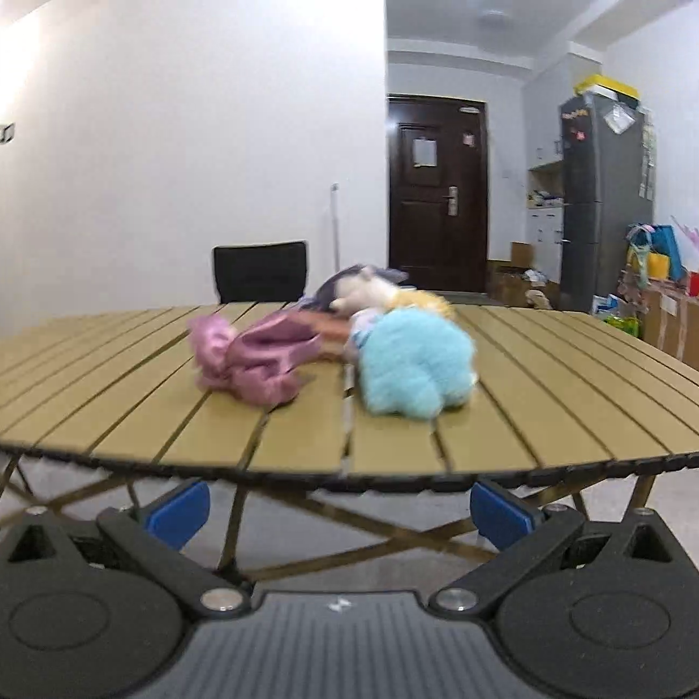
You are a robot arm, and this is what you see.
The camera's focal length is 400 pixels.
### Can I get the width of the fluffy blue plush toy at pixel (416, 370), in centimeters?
I'd estimate 8.6 cm.

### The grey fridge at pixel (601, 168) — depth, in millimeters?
Roughly 1912 mm from the viewpoint.

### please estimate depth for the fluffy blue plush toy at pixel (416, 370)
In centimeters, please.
27.3 cm.

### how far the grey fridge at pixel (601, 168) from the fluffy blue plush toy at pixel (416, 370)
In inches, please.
Straight line: 107.5 in.

